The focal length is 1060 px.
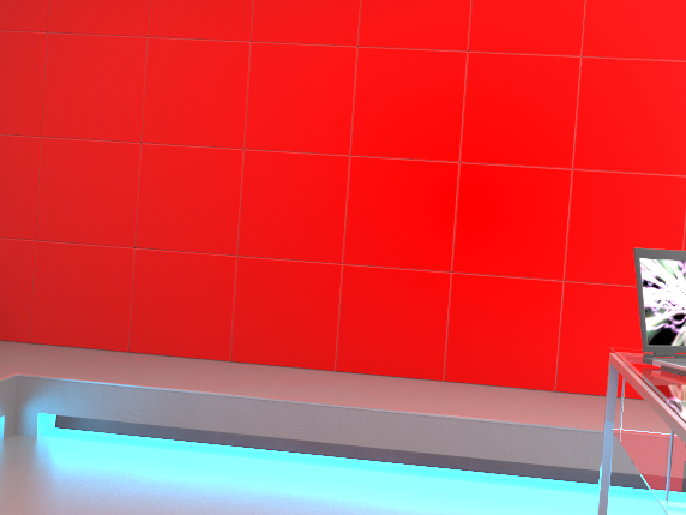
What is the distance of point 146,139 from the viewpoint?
197 inches

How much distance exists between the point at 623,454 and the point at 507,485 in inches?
17.5

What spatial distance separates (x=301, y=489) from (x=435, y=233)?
1.51m

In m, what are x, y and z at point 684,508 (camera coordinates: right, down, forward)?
(0.68, 0.50, 2.15)

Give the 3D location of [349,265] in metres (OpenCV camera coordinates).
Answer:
(0.03, 0.04, 4.91)

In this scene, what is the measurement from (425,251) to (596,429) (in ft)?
3.99

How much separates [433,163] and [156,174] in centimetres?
130

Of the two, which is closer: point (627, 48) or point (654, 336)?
point (654, 336)

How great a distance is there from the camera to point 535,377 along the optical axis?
4839 millimetres

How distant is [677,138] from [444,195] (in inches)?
40.9

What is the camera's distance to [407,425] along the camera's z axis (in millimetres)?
4110

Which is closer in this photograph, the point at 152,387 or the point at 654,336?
the point at 654,336

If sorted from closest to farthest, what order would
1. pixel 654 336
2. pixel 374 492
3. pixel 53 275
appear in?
pixel 654 336, pixel 374 492, pixel 53 275

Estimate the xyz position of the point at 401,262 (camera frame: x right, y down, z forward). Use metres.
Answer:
(0.27, 0.02, 4.89)

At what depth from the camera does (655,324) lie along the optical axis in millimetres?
2678

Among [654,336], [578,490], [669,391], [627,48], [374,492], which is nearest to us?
[669,391]

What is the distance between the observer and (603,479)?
297 cm

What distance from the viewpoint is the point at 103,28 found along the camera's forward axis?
16.4 feet

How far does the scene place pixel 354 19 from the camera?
4.86 meters

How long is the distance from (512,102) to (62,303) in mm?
2319

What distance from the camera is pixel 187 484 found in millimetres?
3779

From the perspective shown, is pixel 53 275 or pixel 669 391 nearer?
pixel 669 391

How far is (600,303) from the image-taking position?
4.79 meters
